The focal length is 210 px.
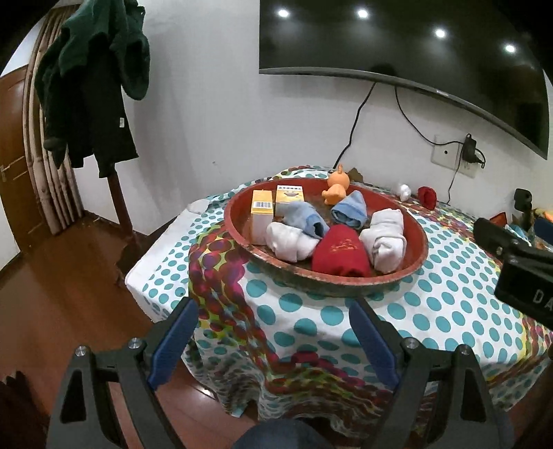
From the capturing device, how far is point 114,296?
3.107 ft

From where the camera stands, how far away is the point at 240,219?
1.150 ft

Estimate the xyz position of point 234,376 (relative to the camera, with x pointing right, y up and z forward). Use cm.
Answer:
(-8.6, -31.1, 40.2)

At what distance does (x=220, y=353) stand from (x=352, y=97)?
703 millimetres

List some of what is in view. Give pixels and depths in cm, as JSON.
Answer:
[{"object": "round red tray", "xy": [420, 238], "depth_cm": 27.0}, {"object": "orange toy", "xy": [335, 189], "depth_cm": 39.0}, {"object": "red sock roll", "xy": [340, 253], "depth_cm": 21.3}]

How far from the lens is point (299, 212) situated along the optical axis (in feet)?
0.995

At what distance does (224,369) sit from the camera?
0.375 m

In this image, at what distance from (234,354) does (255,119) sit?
661 millimetres

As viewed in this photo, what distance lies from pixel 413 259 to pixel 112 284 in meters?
1.447

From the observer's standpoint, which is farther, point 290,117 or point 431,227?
point 290,117

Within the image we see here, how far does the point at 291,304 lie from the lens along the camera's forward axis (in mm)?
218

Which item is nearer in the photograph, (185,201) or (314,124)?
(314,124)

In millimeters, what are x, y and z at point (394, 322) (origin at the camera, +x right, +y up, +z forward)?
(131, -90, 190)

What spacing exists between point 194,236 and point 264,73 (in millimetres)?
505

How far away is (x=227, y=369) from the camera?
37.8 centimetres

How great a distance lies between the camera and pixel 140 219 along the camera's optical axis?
1.191 meters

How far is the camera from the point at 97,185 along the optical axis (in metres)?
1.285

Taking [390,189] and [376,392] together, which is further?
[390,189]
